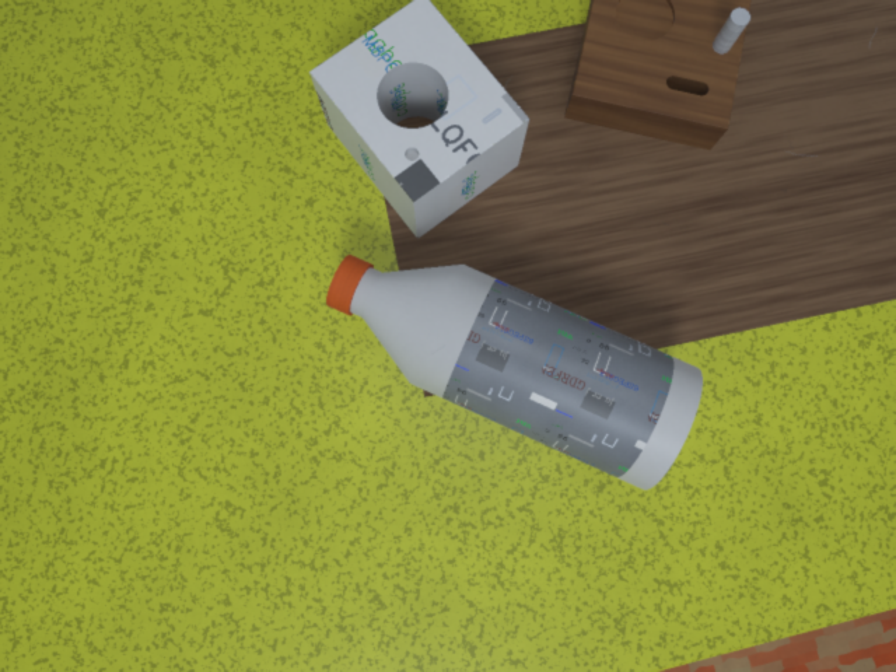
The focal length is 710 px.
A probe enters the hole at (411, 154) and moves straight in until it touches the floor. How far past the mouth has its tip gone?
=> 0.005 m
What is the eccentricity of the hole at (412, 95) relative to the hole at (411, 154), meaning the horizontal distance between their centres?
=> 0.033 m
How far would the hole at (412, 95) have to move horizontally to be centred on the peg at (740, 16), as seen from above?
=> 0.183 m
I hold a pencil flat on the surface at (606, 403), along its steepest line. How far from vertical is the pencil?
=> 77 deg
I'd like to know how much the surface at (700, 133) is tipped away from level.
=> 90 deg
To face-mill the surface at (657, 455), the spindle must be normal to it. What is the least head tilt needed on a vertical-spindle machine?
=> 35 deg
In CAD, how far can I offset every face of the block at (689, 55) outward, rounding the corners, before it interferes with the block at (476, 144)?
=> 0.041 m
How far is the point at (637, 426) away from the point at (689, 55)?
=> 0.223 m
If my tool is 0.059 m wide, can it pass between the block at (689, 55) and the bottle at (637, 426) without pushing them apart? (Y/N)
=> Y
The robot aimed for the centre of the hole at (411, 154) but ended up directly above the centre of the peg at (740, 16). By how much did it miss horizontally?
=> 0.194 m
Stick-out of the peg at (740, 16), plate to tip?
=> 0.027 m
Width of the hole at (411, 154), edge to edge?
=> 0.007 m
